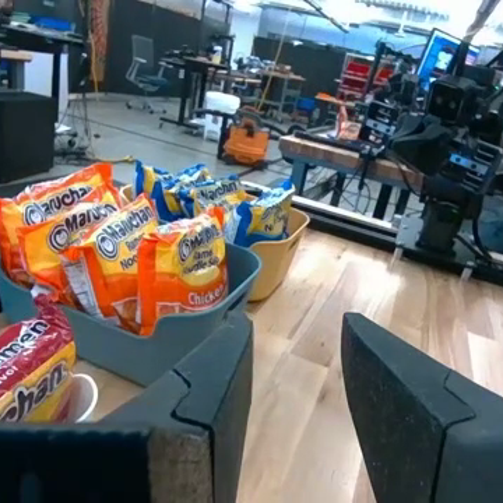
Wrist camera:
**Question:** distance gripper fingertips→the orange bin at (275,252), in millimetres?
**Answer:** 357 millimetres.

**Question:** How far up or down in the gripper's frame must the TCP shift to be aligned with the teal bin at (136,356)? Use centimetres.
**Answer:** 12.5 centimetres down.

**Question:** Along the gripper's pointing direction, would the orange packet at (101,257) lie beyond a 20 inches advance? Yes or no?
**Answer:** No.

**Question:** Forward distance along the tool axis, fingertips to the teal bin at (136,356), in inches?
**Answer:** 7.3 inches.

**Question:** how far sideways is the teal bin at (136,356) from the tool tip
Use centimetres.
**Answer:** 10.1 centimetres left.

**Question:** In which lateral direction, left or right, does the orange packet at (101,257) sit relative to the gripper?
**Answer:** Left.

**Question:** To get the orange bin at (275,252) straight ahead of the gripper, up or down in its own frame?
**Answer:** Down.

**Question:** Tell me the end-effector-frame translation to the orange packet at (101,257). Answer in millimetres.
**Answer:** 124 millimetres left; 54 millimetres down; 201 millimetres forward.

